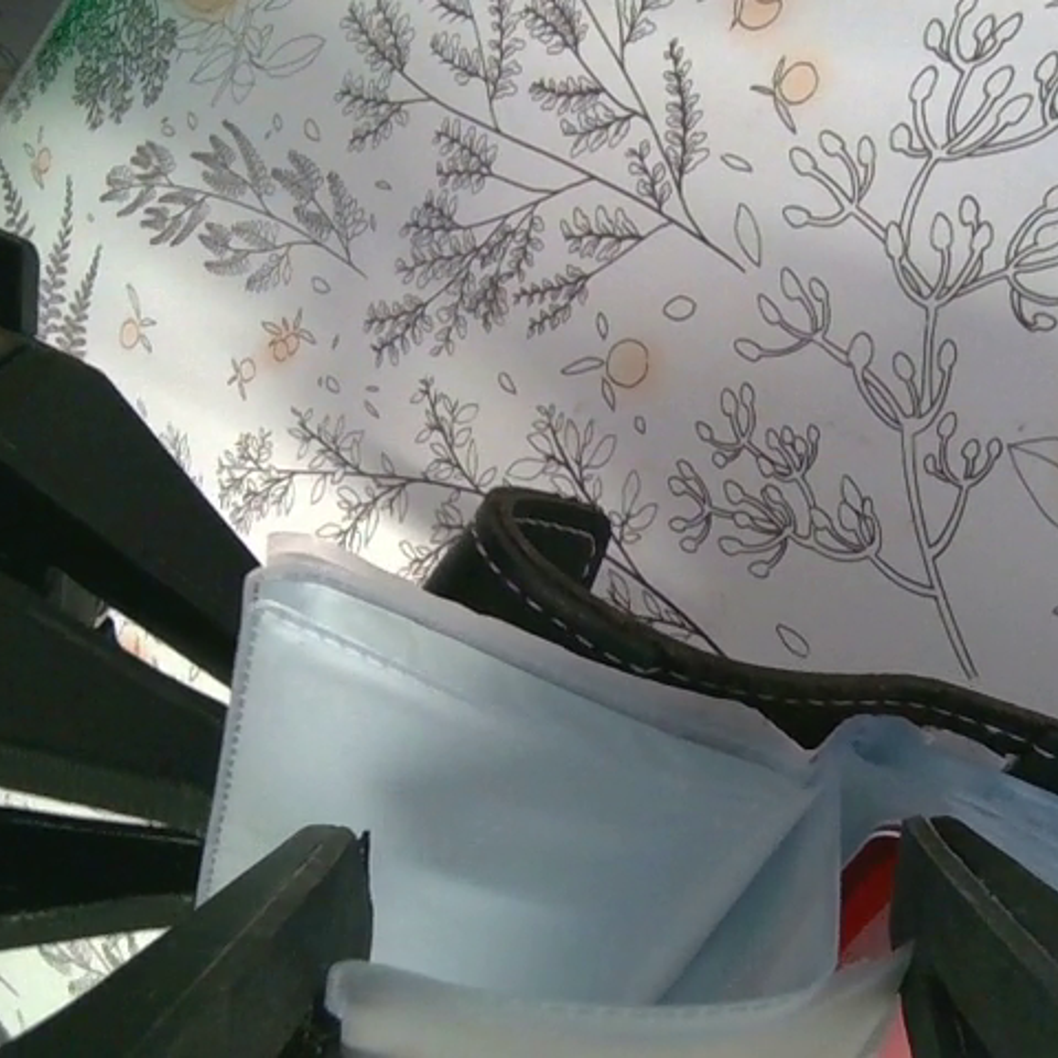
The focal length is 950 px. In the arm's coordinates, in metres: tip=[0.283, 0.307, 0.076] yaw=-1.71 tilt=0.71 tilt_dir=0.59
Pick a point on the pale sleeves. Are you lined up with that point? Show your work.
Pale sleeves: pixel (521, 818)
Where the gripper would land, going straight down: (645, 871)
Gap right in the image ≈ -0.011 m
Gap up in the image ≈ 0.006 m
Image right, in the arm's axes = (cos(yaw), sin(yaw)) = (cos(-1.71), sin(-1.71)) = (-0.139, -0.990)
Image up, in the arm's axes = (-sin(yaw), cos(yaw)) = (0.990, -0.139)
Move = gap right × image right + gap up × image up = -0.011 × (-0.139, -0.990) + 0.006 × (0.990, -0.139) = (0.007, 0.010) m
Target = tip + move = (0.283, 0.307) + (0.007, 0.010) = (0.290, 0.317) m
Length of the move = √(0.007² + 0.010²) = 0.012 m
Lined up (within 0.02 m)? 0.012 < 0.02, so yes
